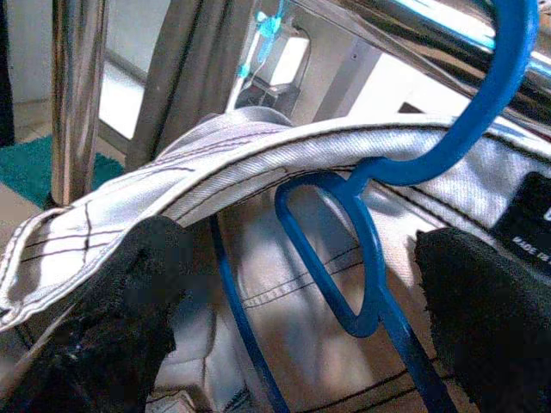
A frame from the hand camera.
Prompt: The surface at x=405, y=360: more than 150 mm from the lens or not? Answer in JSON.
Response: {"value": false}

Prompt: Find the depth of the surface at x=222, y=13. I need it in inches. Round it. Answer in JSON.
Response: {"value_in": 30}

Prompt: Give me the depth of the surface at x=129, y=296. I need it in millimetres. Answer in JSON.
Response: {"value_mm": 68}

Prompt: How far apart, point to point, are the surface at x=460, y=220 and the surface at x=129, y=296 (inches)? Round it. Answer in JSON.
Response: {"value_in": 3}

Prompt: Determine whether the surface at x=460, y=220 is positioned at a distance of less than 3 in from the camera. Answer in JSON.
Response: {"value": false}

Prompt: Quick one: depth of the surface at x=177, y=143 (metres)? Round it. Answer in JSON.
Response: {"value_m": 0.20}

